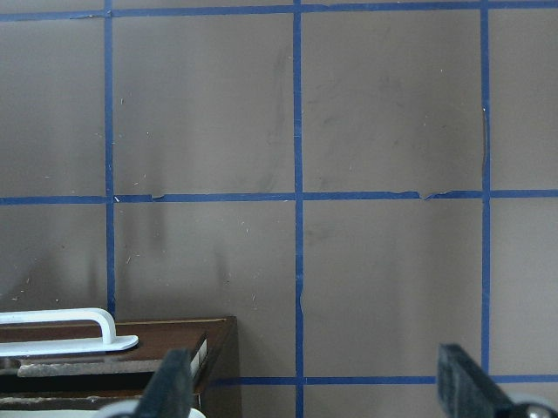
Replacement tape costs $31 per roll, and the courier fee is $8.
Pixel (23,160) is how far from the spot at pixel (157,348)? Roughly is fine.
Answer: 31 cm
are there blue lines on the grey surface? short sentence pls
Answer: Yes, blue lines form a grid across it.
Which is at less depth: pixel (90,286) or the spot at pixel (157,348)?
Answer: the spot at pixel (157,348)
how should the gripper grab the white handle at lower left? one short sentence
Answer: Close the jaws around the straight bar of the handle and pull gently.
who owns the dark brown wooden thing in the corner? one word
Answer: Unknown
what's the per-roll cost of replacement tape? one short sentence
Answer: Replacement tape costs $31 per roll.
